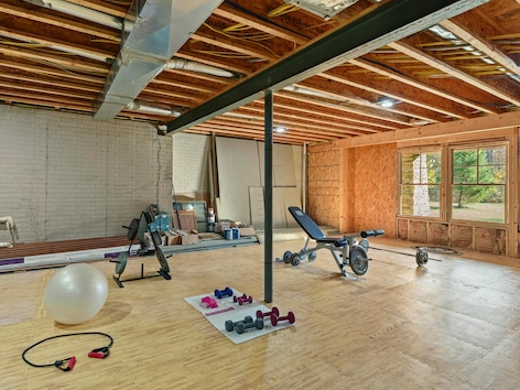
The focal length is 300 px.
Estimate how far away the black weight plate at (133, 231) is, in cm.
432.4
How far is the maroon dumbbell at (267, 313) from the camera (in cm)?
280.6
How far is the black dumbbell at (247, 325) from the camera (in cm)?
264.8
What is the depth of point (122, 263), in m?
3.830
